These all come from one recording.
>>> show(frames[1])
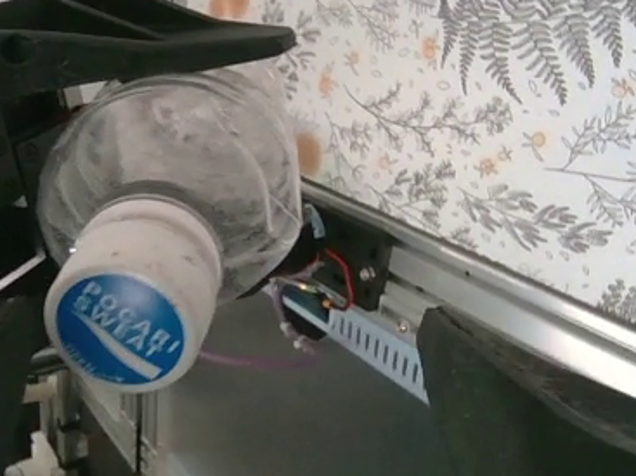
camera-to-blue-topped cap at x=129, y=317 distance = 12 cm
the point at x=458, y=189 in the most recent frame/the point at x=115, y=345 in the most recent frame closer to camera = the point at x=115, y=345 in the most recent frame
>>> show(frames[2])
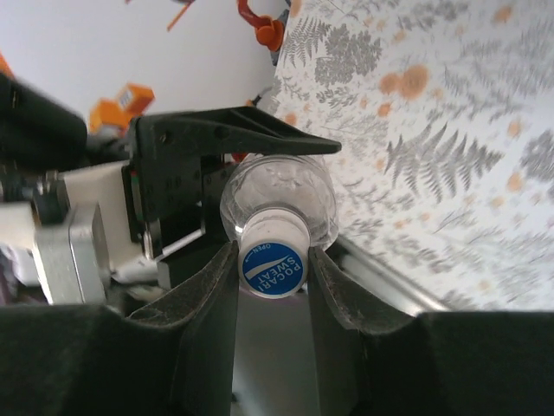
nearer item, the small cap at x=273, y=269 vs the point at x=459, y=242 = the small cap at x=273, y=269
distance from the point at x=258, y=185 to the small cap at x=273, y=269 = 9 cm
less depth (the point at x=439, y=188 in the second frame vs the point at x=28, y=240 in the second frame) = the point at x=28, y=240 in the second frame
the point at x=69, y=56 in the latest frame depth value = 60 cm
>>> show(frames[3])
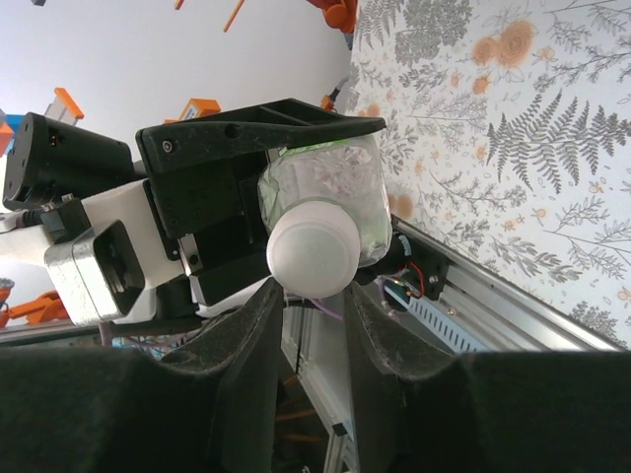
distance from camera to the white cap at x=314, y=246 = 13 cm
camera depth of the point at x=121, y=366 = 3 cm
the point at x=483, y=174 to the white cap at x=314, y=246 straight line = 41 cm
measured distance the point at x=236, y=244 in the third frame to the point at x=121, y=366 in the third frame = 22 cm
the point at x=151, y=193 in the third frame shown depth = 22 cm
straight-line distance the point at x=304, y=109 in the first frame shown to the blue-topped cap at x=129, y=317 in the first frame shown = 52 cm
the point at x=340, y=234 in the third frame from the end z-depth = 59 cm
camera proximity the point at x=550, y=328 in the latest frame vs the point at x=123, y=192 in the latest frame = the point at x=123, y=192 in the latest frame
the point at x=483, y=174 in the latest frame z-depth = 47 cm
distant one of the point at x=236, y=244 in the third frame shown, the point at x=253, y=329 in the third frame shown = the point at x=236, y=244 in the third frame shown
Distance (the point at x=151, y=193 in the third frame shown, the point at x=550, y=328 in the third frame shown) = 41 cm
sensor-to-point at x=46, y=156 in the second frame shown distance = 21 cm
